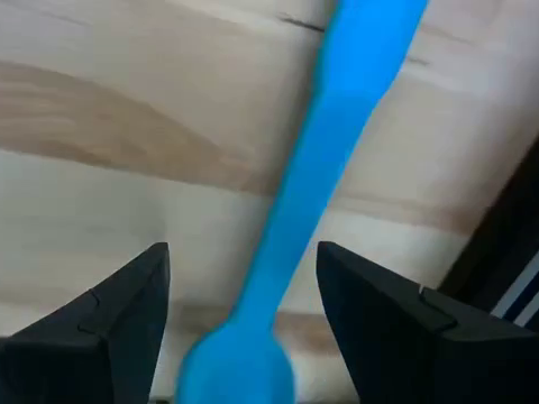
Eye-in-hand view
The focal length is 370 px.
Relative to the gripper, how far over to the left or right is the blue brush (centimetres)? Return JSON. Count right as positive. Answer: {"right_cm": 2.1}
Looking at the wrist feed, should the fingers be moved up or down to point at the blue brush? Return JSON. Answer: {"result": "up"}
